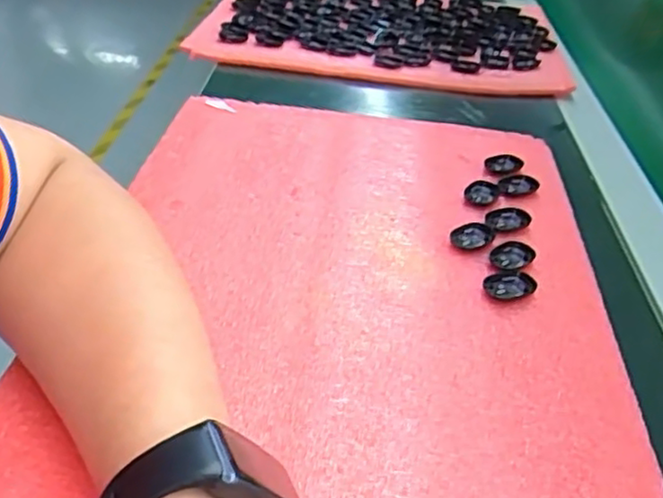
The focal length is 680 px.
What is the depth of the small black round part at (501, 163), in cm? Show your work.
Edges: (484, 167), (523, 161)
Physical size ≈ 2.7 cm
Size in pixels = sqrt((523 - 484)^2 + (167 - 161)^2) = 39 px
Distance = focal length * physical size / size in pixels = 680 * 2.7 / 39 = 47.1 cm
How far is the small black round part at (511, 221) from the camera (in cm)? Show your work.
Edges: (484, 222), (531, 218)
Physical size ≈ 2.8 cm
Size in pixels = sqrt((531 - 484)^2 + (222 - 218)^2) = 47 px
Distance = focal length * physical size / size in pixels = 680 * 2.8 / 47 = 40.5 cm
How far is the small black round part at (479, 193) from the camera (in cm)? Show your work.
Edges: (463, 193), (499, 193)
Physical size ≈ 2.3 cm
Size in pixels = 499 - 463 = 36 px
Distance = focal length * physical size / size in pixels = 680 * 2.3 / 36 = 43.4 cm
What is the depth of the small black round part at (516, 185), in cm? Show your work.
Edges: (498, 189), (538, 181)
Physical size ≈ 2.6 cm
Size in pixels = sqrt((538 - 498)^2 + (189 - 181)^2) = 41 px
Distance = focal length * physical size / size in pixels = 680 * 2.6 / 41 = 43.1 cm
